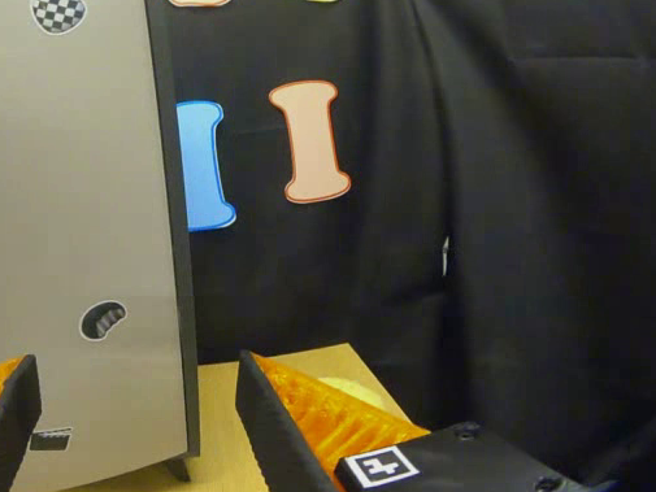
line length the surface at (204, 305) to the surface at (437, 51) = 0.91 m
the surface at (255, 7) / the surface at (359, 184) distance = 0.54 m
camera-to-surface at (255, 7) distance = 0.81 m
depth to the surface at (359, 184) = 1.04 m
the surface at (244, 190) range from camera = 0.90 m
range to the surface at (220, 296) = 0.94 m
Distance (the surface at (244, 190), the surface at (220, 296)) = 0.28 m
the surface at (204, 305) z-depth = 0.92 m
